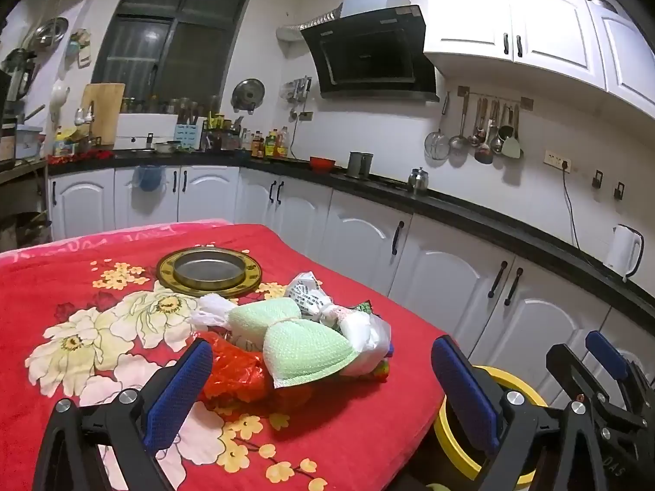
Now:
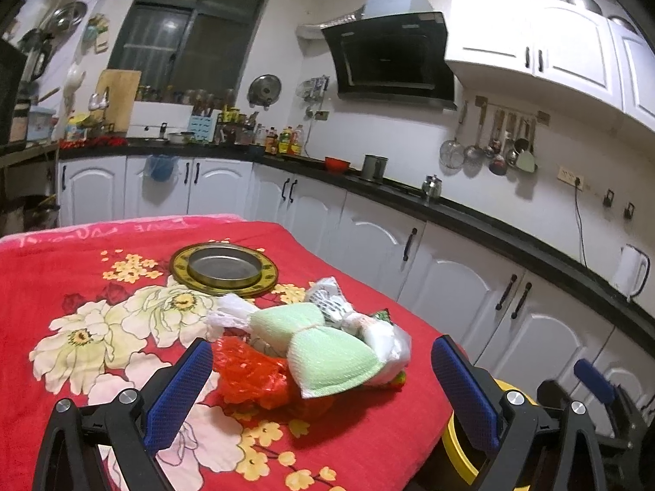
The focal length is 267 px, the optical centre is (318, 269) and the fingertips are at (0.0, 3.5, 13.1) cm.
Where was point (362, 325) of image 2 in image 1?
[338, 317]
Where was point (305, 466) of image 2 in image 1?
[285, 458]
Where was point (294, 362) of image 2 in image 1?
[267, 353]
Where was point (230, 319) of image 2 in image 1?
[211, 317]
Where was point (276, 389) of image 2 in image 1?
[253, 381]
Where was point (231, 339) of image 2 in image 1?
[208, 335]
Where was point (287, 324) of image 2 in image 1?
[262, 318]
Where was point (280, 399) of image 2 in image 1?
[258, 392]
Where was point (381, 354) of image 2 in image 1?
[356, 344]
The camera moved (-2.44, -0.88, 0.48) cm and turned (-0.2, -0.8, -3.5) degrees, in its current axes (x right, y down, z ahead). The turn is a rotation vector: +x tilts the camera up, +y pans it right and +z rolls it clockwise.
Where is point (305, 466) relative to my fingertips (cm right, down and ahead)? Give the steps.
Same point in image 1: (285, 458)
Lens distortion: too large to triangulate
Depth by eye: about 18.5 cm
Right of the camera: about -1.1 cm
Down from the camera: about 17.1 cm
From the fingertips = (right, down, depth) - fingertips = (-1.1, 17.1, 18.5) - (0.0, 3.5, 13.1) = (-1.1, 13.6, 5.4) cm
Between the fingers? no
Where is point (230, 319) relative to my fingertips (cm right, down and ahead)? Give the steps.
Same point in image 1: (211, 317)
Lens distortion: too large to triangulate
Depth by eye: about 29.0 cm
Right of the camera: about -10.1 cm
Down from the camera: about 5.7 cm
From the fingertips = (right, down, depth) - fingertips = (-10.1, 5.7, 29.0) - (0.0, 3.5, 13.1) = (-10.1, 2.2, 15.9) cm
Between the fingers? no
